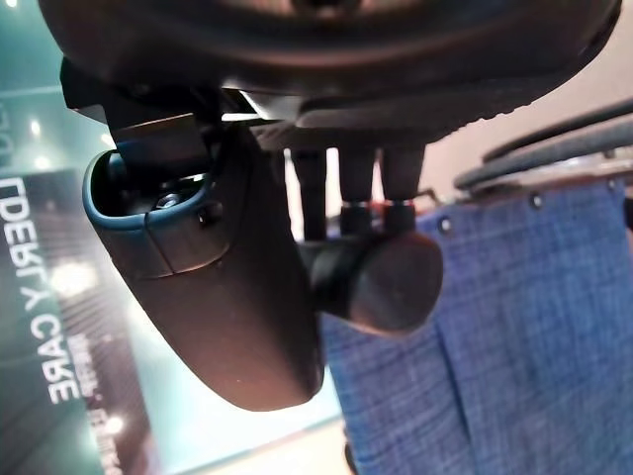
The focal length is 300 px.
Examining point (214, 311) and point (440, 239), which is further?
point (440, 239)

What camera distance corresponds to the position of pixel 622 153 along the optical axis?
0.324 metres

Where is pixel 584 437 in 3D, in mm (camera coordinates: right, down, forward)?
(277, 195, 305)

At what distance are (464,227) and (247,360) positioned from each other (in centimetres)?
26.7

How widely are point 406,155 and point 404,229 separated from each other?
0.103 feet

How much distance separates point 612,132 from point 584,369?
0.234 metres

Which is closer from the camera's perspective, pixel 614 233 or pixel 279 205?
pixel 279 205

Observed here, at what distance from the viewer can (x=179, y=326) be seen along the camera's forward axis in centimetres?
6.5

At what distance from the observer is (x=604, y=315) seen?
0.321 metres

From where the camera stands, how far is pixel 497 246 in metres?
0.290

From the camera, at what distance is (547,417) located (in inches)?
11.43

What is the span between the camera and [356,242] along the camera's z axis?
0.326ft

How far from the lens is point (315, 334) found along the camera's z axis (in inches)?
3.16

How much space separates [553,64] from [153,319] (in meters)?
0.084

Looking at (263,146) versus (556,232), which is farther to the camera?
(556,232)

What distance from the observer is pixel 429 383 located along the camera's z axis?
25.3 cm

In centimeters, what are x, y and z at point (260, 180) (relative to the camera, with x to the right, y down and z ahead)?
(-1.1, -1.4, 6.0)
